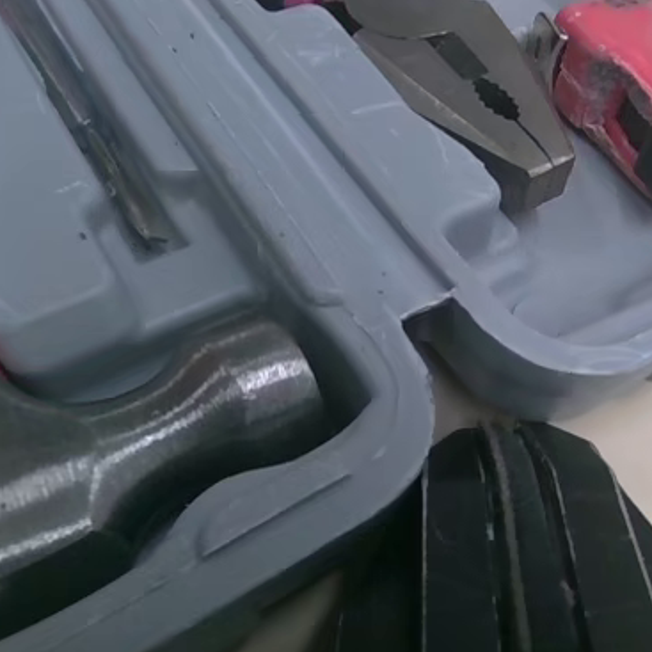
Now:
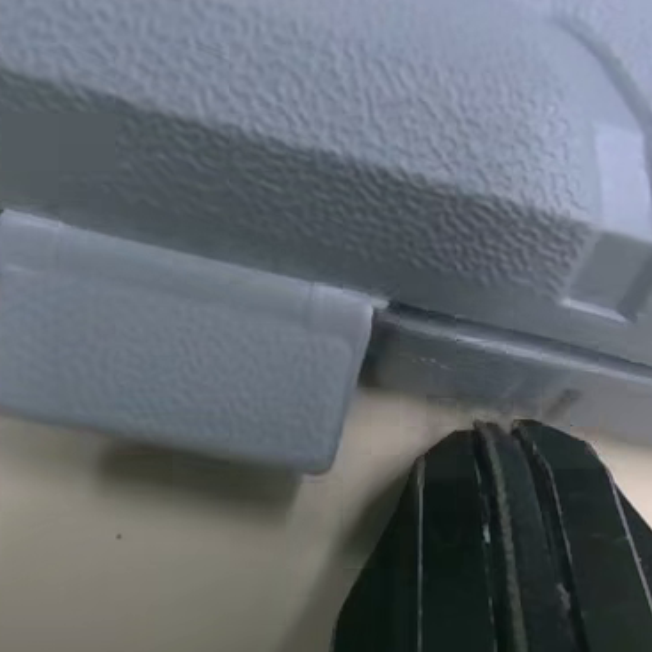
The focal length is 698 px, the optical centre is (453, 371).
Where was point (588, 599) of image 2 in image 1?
on the gripper
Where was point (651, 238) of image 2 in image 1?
moved
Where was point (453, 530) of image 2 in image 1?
on the gripper
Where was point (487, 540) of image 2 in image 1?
on the gripper
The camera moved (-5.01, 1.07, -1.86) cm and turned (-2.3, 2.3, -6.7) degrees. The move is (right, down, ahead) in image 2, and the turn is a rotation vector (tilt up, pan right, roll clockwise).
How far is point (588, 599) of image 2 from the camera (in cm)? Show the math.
Same point in image 1: it moves with the camera, so can't triangulate
Depth by eye ≈ 6.1 cm
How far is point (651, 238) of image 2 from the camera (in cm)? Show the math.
Same point in image 1: it moved, so can't triangulate
Depth by eye ≈ 6.4 cm
